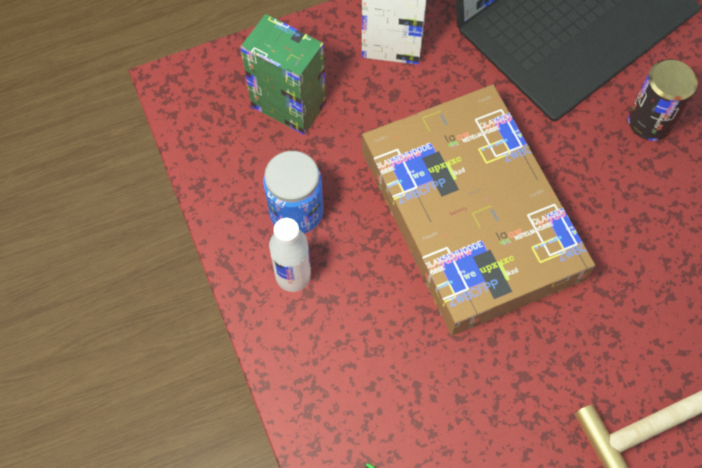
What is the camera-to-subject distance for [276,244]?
50.16 inches

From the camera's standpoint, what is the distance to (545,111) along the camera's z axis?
58.53 inches

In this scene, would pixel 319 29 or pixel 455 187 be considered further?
pixel 319 29

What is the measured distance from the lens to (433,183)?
138.9cm

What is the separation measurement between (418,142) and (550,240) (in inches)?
8.98

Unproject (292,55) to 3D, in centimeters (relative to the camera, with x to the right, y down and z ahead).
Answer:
(-7.7, -23.8, 135.0)

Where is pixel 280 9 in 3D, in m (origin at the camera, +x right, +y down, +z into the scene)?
(-0.187, -0.596, 2.687)

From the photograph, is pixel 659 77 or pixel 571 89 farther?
pixel 571 89

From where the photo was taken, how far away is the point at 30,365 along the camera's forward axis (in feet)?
7.549

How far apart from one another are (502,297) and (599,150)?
30.2 cm

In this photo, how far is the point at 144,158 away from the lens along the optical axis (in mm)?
2511

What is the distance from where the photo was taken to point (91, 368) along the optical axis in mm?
2298

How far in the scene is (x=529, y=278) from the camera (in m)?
1.333

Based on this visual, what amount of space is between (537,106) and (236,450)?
1.115 m

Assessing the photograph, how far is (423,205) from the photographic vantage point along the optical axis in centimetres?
137.6

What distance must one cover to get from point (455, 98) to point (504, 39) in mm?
124

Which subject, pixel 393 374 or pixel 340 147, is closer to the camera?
pixel 393 374
